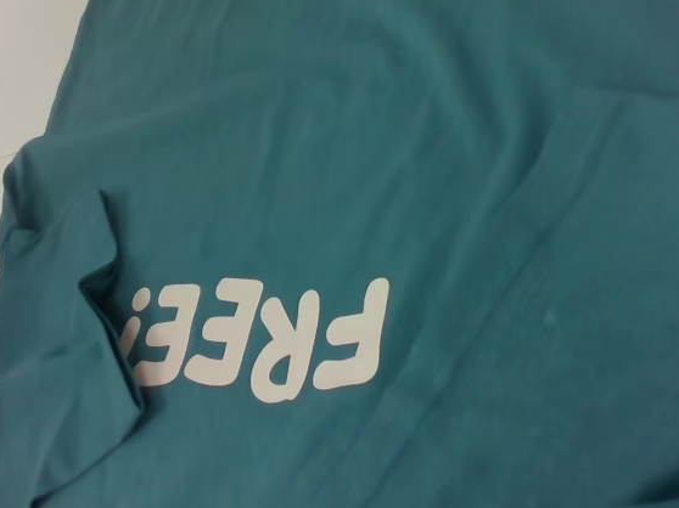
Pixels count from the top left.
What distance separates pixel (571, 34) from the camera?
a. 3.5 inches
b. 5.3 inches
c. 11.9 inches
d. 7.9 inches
c
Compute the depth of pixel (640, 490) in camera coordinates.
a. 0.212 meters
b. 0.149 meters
a
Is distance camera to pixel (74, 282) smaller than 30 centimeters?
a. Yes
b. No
b
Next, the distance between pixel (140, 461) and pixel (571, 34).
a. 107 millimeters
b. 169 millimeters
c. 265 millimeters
c
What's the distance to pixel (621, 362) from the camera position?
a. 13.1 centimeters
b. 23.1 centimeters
b
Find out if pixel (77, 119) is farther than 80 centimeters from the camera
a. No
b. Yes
a
